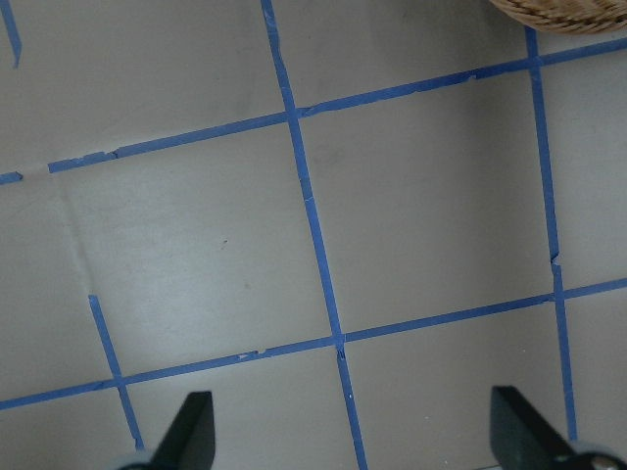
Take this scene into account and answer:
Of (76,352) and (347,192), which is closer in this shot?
(347,192)

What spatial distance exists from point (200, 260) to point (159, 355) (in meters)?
0.12

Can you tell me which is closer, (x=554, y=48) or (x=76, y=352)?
(x=554, y=48)

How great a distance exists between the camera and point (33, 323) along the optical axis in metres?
0.49

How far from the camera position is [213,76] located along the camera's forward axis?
1.428ft

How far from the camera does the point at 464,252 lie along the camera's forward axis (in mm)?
469

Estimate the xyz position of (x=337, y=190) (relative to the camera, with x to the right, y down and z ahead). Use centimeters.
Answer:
(2.2, -4.5, 45.6)

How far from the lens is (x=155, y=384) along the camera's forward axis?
0.50 meters

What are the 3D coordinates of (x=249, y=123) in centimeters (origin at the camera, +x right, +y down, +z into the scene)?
(-6.4, -10.8, 44.4)

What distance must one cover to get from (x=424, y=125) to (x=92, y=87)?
0.32 metres

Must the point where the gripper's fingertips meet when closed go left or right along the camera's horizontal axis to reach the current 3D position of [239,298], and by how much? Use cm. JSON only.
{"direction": "left", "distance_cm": 9.2}

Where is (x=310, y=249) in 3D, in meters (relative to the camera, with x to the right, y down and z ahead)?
(-0.006, 0.015, 0.469)

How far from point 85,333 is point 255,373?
0.19m

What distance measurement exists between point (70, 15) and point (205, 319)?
1.060ft

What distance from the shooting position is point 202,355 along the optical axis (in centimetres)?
49.3

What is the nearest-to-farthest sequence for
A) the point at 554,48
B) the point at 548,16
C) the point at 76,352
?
the point at 548,16
the point at 554,48
the point at 76,352

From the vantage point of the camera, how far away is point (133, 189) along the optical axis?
0.46 m

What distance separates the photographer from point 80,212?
46.2cm

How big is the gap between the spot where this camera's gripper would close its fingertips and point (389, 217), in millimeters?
317

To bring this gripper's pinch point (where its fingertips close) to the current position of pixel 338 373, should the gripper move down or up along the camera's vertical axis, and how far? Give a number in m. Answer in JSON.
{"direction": "down", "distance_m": 0.093}

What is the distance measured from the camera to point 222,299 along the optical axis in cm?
48.0

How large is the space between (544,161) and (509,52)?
110mm

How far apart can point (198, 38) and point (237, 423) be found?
15.94 inches

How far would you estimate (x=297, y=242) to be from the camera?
0.47 meters

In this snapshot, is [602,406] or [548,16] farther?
[602,406]

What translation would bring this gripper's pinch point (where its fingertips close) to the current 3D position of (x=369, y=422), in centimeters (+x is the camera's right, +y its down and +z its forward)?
(4.9, 15.2, 34.9)

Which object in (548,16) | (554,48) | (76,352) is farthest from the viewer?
(76,352)
